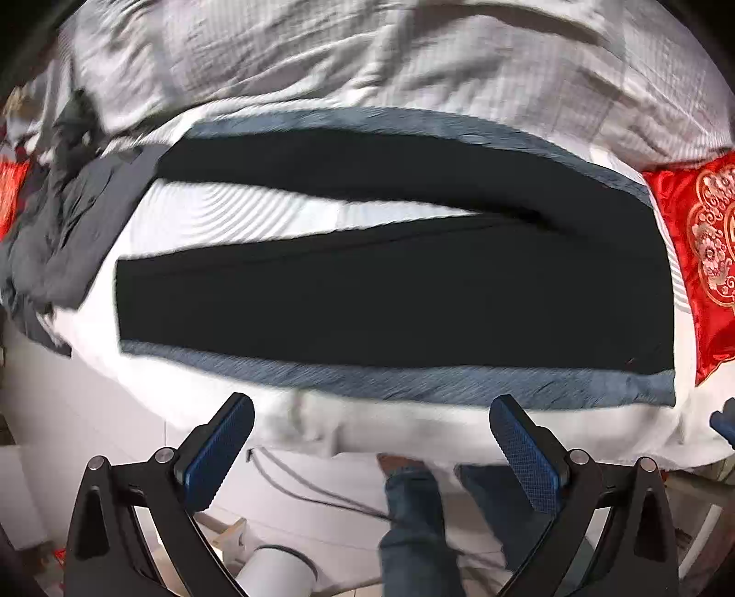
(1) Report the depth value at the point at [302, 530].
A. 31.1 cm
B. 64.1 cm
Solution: B
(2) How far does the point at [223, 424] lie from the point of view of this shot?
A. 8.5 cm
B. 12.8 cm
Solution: A
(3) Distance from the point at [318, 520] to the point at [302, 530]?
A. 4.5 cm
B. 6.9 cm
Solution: B
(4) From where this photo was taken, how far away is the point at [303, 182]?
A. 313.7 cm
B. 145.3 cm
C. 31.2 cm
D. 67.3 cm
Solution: C
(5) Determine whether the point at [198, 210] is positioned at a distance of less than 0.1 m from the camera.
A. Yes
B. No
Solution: B
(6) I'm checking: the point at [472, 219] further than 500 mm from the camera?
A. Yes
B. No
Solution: B
